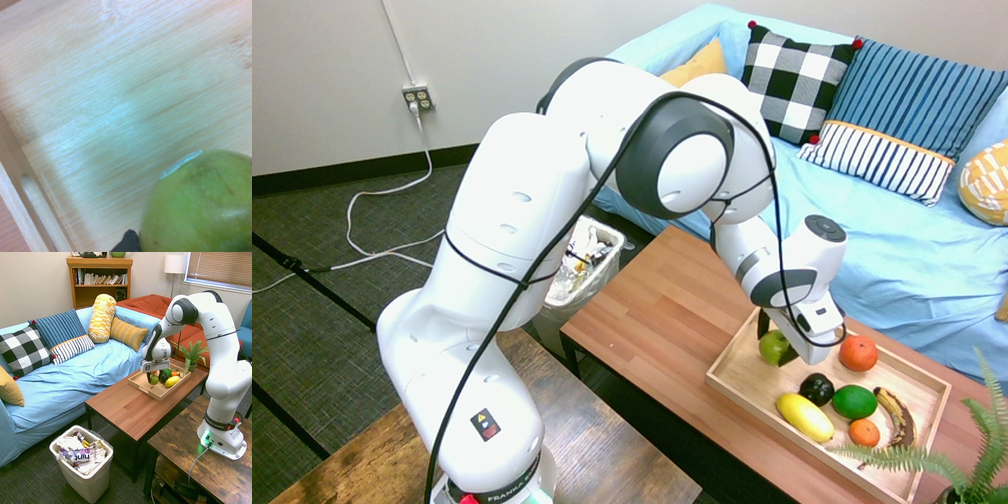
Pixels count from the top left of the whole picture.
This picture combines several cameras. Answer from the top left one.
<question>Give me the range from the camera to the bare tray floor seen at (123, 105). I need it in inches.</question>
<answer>7.4</answer>
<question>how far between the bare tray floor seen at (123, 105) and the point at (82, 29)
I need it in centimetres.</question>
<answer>5.1</answer>
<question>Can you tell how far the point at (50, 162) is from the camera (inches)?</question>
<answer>7.4</answer>
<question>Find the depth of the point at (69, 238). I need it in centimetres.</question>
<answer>18.7</answer>
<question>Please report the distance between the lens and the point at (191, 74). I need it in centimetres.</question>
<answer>18.7</answer>
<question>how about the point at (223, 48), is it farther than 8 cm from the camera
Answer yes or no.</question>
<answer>Yes</answer>
